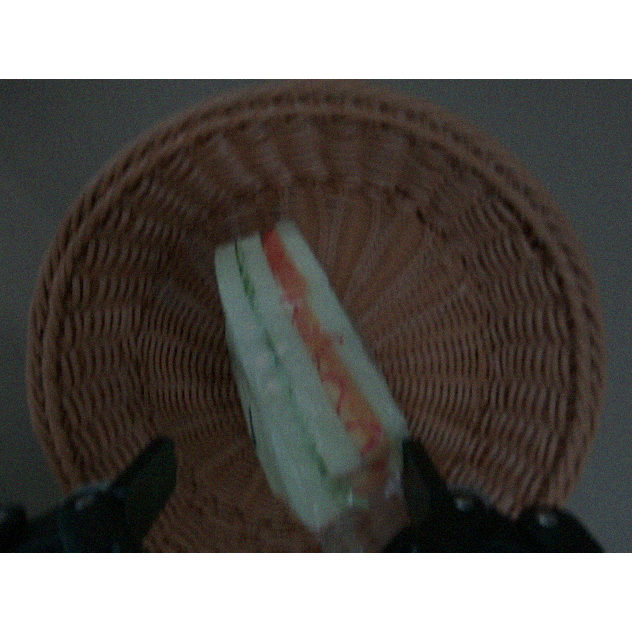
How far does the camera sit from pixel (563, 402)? 20.0cm
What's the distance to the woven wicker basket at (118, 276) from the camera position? 21.0cm
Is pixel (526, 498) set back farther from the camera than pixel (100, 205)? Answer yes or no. yes
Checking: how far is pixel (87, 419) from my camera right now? 21.1cm
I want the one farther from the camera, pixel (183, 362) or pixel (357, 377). pixel (183, 362)
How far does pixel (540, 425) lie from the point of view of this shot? 21.1cm
